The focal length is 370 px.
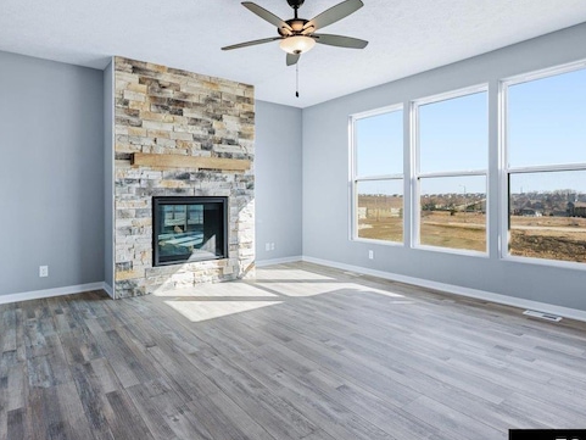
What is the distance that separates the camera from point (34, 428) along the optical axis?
185 cm

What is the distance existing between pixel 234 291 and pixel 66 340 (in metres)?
2.07

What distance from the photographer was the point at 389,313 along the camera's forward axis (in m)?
3.89

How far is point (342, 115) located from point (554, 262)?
368cm

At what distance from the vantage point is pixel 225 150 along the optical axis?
5254 mm

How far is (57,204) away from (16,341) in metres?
1.98

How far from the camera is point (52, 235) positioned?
4.35m

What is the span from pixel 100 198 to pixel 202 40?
2412 mm

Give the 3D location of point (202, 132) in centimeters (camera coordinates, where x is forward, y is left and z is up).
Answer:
(500, 125, 121)

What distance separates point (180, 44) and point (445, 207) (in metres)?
3.85

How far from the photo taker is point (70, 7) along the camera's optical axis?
3.14 meters

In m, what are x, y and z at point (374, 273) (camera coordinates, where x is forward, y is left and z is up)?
(5.77, -1.24, -0.83)

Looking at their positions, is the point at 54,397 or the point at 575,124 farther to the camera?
the point at 575,124

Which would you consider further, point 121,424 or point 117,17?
point 117,17

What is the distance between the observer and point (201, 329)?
3328 millimetres

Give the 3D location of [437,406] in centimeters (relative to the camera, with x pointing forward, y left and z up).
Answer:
(218, -83, -108)

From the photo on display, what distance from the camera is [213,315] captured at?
12.3 ft

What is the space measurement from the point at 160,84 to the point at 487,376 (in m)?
4.58

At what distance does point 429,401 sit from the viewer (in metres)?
2.23

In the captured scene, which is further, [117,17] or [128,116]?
[128,116]

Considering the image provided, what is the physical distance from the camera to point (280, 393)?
2.26 metres

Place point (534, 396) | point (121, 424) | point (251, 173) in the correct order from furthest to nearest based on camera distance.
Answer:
point (251, 173) → point (534, 396) → point (121, 424)

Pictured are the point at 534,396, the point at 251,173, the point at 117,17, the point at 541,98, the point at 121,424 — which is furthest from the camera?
the point at 251,173
